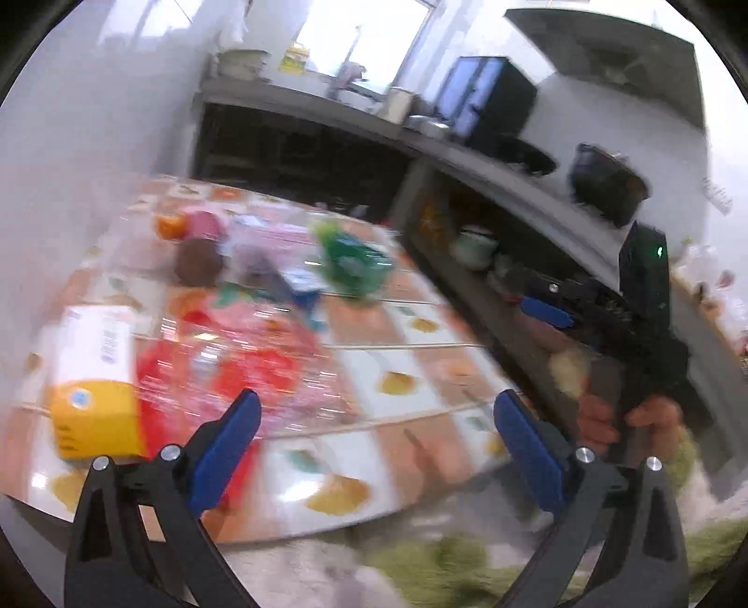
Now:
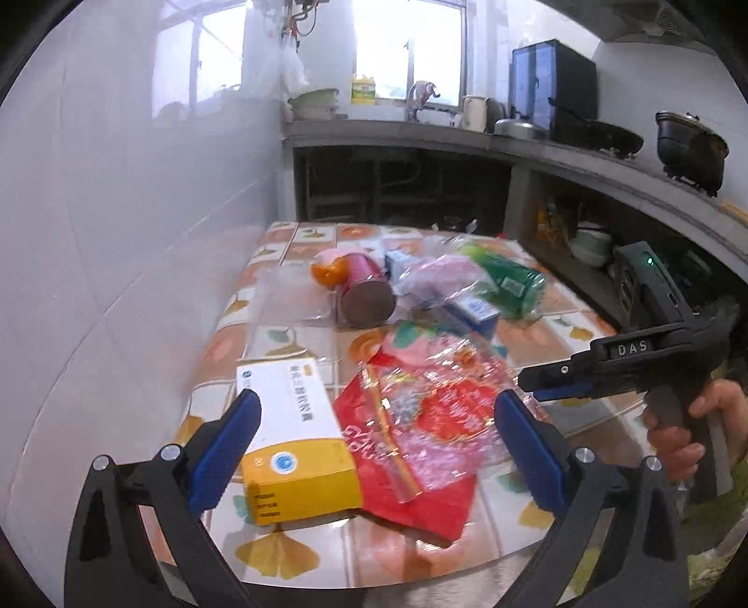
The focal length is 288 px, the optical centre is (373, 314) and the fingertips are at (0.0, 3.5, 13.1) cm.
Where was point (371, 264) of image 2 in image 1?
[215, 224]
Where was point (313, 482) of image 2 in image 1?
[99, 421]
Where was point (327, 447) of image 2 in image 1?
[116, 389]
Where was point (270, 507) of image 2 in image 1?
[67, 440]
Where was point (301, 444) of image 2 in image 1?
[96, 383]
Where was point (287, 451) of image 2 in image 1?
[83, 387]
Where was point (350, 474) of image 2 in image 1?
[130, 417]
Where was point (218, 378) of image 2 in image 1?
[57, 318]
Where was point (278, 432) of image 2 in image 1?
[80, 369]
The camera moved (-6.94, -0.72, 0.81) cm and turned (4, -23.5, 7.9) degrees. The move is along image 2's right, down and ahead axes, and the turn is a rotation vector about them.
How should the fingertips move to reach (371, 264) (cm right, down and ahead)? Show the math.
Match in image 1: (215, 224)
Lens distortion: too large to triangulate
Depth by eye ~ 35.6 cm
Right of the camera = (x - centre x) * depth / focal length = (371 - 373) * 35.6 / 288 = -0.2 cm
Down from the camera = (y - centre y) * depth / focal length = (264 - 314) * 35.6 / 288 = -6.2 cm
Offset = (right, down, depth) - fingertips = (-0.2, -6.2, 35.6) - (0.0, 3.5, 13.1) = (-0.2, -9.7, 22.5) cm
If I closed now, would that point be between the fingertips? no
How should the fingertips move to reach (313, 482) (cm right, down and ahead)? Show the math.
Match in image 1: (99, 421)
Lens distortion: too large to triangulate
Depth by eye ~ 15.2 cm
Right of the camera ~ -3.7 cm
Down from the camera ~ 10.3 cm
Offset = (right, down, depth) - fingertips = (-3.7, 10.3, 15.2) - (0.0, 3.5, 13.1) = (-3.7, 6.8, 2.1) cm
If I closed now, would that point be between the fingertips? no
